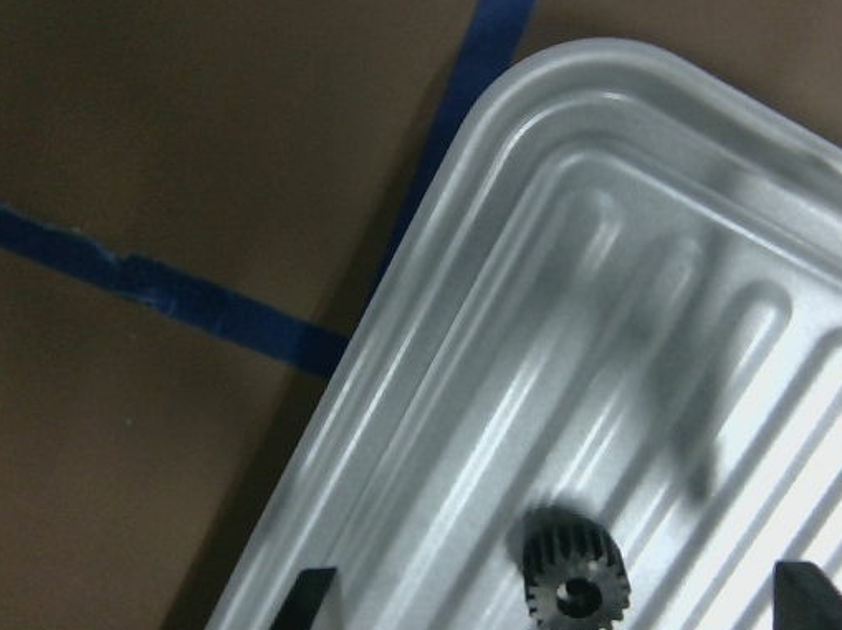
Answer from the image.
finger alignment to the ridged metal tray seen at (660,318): Right by 1 in, up by 2 in
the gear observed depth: 6 in
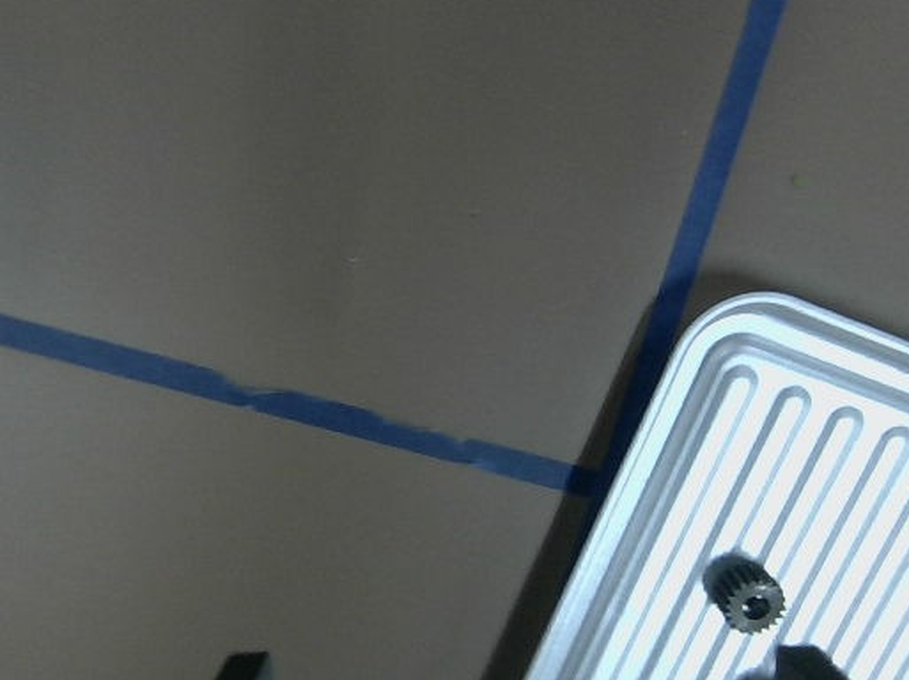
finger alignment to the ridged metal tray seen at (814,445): Right by 4 in, up by 1 in
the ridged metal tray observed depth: 11 in
